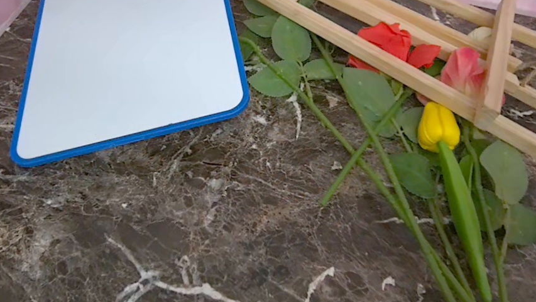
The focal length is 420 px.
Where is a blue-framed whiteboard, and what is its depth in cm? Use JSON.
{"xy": [134, 65], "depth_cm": 40.1}
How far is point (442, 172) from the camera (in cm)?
35.9
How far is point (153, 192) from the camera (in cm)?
35.5
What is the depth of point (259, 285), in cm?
31.4
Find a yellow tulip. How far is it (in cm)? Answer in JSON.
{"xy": [440, 128], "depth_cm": 37.9}
